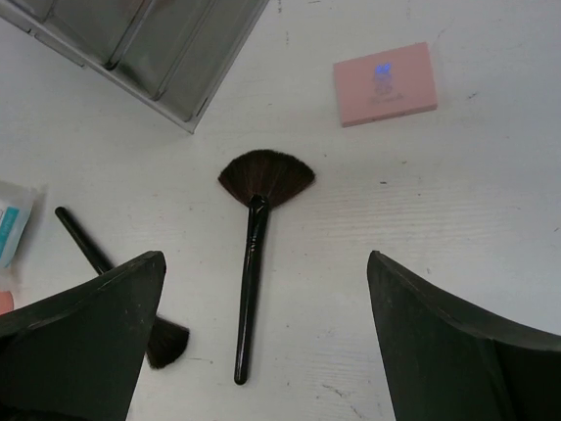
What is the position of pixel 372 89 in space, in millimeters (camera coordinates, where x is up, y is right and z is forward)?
(95, 72, 303)

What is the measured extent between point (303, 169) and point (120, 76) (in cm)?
14.8

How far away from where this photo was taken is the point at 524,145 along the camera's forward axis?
272 millimetres

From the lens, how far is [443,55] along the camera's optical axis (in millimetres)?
298

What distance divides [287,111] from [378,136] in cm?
8.0

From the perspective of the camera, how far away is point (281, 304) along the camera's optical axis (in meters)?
0.304

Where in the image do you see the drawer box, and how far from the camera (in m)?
(134,38), 0.253 m

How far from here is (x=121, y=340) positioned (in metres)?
0.111

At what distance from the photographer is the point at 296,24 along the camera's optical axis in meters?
0.338

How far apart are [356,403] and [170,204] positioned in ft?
0.740

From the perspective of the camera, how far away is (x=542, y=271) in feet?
0.844

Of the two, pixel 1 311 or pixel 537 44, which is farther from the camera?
pixel 1 311

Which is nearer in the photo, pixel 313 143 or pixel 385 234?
pixel 385 234

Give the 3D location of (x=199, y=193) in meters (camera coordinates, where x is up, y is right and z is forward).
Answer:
(0.015, -0.072, 0.340)

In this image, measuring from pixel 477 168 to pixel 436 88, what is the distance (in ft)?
0.229

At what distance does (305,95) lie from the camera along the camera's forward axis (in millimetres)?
326

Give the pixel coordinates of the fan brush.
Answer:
[250,293]

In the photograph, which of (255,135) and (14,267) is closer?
(255,135)

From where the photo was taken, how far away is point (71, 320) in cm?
8.5
